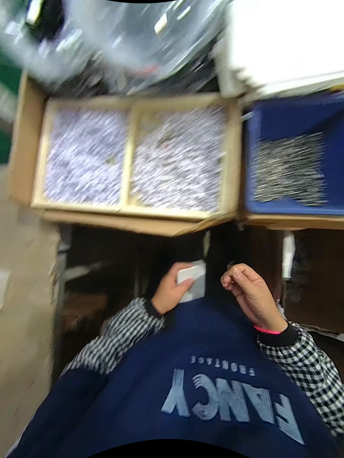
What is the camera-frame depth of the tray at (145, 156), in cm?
23.6
